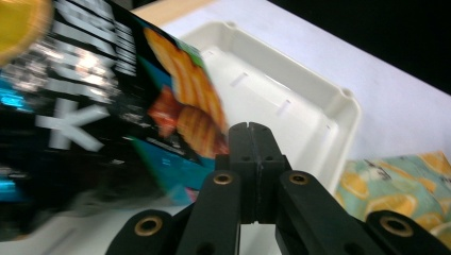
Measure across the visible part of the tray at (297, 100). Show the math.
Physical size ≈ 21.0 cm
Edges: (182, 38), (350, 148)
Apparent size = sqrt((350 - 182)^2 + (148 - 38)^2) = 201 px
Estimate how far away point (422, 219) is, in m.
0.164
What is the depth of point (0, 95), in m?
0.070
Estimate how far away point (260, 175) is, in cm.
7.6
